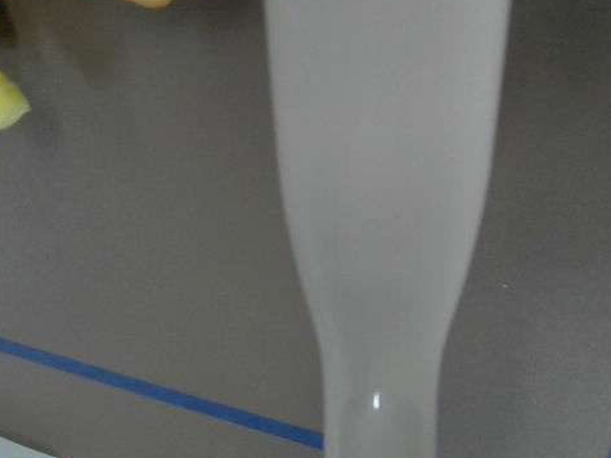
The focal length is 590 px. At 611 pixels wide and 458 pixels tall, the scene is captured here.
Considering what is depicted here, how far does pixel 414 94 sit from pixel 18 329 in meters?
0.267

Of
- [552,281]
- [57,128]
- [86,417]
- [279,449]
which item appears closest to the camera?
[552,281]

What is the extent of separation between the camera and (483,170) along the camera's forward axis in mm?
136

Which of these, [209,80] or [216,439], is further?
[216,439]

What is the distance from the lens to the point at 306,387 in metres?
0.254

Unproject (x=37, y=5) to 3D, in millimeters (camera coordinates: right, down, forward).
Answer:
(-96, -80, 218)

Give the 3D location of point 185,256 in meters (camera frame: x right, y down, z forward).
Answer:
(-0.049, 0.011, 0.246)

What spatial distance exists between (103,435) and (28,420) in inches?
2.11

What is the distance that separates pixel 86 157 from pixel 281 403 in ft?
0.437

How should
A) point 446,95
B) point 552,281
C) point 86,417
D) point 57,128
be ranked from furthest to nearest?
point 86,417
point 57,128
point 552,281
point 446,95

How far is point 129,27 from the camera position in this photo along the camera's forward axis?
0.683 ft

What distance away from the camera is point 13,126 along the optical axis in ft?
0.815

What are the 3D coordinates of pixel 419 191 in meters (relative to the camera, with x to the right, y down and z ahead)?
(0.024, -0.008, 0.125)

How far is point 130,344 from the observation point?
0.931 feet

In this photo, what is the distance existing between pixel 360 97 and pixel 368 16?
1.6 centimetres

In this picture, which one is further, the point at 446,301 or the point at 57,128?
the point at 57,128

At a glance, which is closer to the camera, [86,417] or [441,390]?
[441,390]

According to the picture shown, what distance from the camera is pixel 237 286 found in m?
0.243

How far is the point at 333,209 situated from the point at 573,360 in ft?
0.409

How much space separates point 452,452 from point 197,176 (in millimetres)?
151

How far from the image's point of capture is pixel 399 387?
132mm

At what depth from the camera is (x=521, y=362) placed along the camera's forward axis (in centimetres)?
21.0

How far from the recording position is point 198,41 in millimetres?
201
